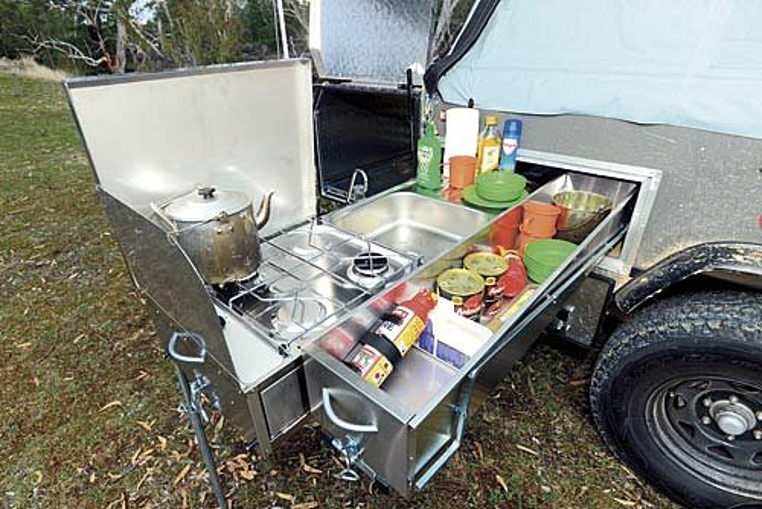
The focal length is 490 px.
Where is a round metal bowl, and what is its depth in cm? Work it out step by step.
Pixel: (579, 214)
Endpoints: (557, 233), (602, 195)
Apparent size = √((602 − 557)² + (233 − 195)²) = 59 px
Real size ≈ 18.8 cm
Depth = focal length × real size / apparent size = 490 × 18.8 / 59 = 156.1 cm
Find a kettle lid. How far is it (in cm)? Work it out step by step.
Pixel: (206, 204)
Endpoints: (165, 211), (250, 200)
Apparent size = √((250 − 165)² + (211 − 200)²) = 86 px
Real size ≈ 19.1 cm
Depth = focal length × real size / apparent size = 490 × 19.1 / 86 = 108.8 cm
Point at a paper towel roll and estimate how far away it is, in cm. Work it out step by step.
Pixel: (461, 133)
Endpoints: (448, 176), (467, 108)
Apparent size = √((467 − 448)² + (176 − 108)²) = 71 px
Real size ≈ 23.2 cm
Depth = focal length × real size / apparent size = 490 × 23.2 / 71 = 160.1 cm
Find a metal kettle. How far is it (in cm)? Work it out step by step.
Pixel: (218, 232)
Endpoints: (171, 200), (259, 261)
Apparent size = √((259 − 171)² + (261 − 200)²) = 107 px
Real size ≈ 23.8 cm
Depth = focal length × real size / apparent size = 490 × 23.8 / 107 = 109.0 cm
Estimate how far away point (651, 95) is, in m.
1.26
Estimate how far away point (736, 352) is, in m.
1.08
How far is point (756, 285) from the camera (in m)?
1.16
